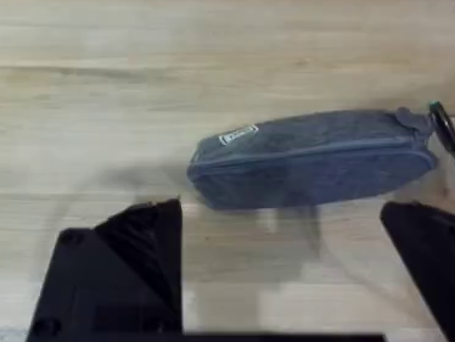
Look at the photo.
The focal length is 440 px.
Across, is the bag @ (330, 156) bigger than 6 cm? yes
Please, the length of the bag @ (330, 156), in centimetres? 21.6 cm
